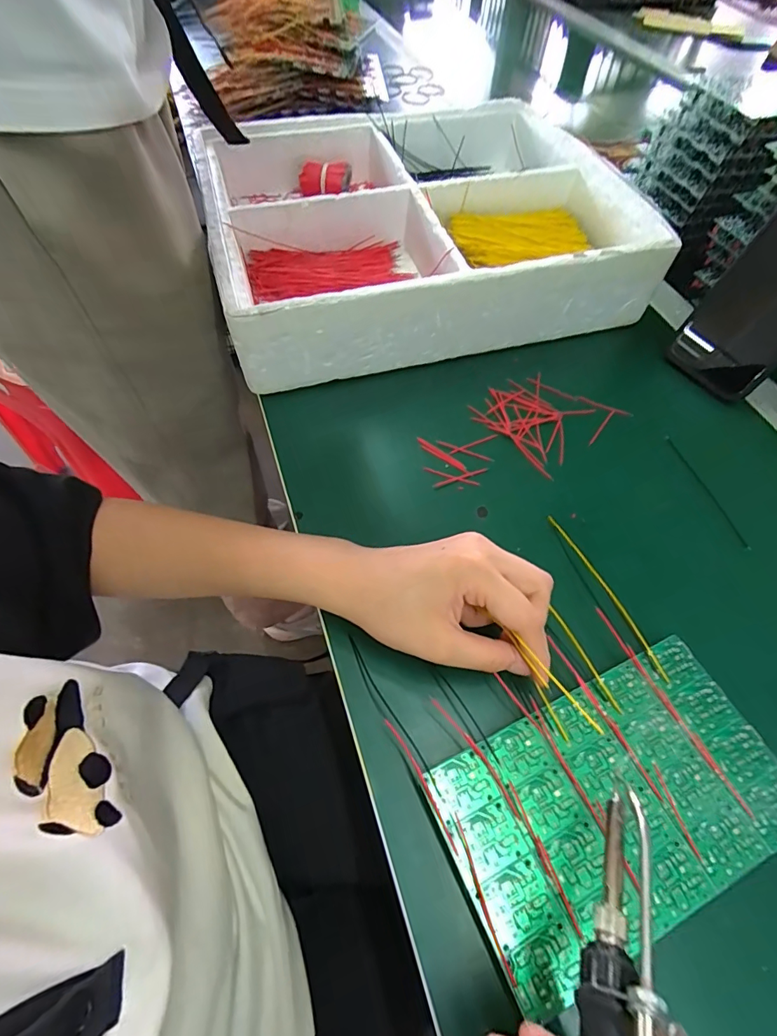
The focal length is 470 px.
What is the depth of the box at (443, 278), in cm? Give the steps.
Edges: (224, 314), (673, 228)
Physical size ≈ 45.5 cm
Size in pixels = sqrt((673 - 224)^2 + (314 - 228)^2) = 457 px
Distance from the camera = focal length * physical size / size in pixels = 470 * 45.5 / 457 = 46.8 cm
